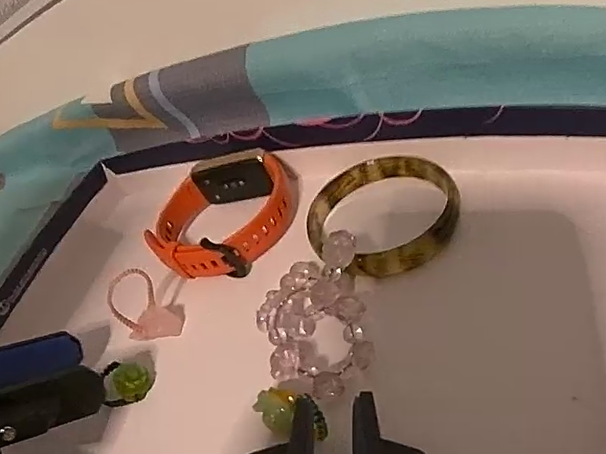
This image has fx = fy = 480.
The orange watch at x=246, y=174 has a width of 67 millimetres.
